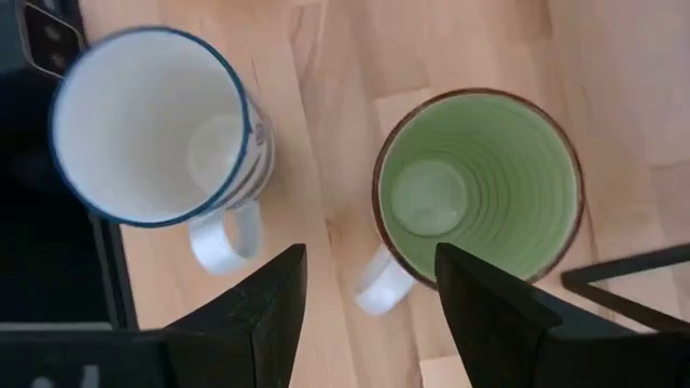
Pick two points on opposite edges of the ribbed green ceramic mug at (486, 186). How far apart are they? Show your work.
Actual size: about 8.5 cm
Edges: (374, 211), (579, 167)
Size in pixels = sqrt((579 - 374)^2 + (211 - 167)^2) = 210 px
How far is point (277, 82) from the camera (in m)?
0.252
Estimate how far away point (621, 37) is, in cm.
24.5
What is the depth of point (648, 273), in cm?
24.3
